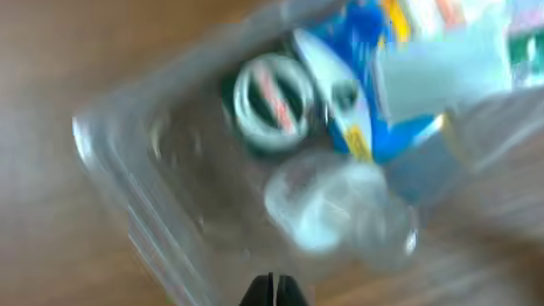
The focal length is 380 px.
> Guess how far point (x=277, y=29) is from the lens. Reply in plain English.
Approximately 0.275 metres.
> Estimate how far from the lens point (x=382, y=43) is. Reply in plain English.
It's roughly 0.235 metres from the lens.
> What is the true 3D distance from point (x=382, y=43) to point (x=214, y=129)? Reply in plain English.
0.130 metres
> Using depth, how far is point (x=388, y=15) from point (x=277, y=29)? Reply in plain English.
approx 0.078 metres
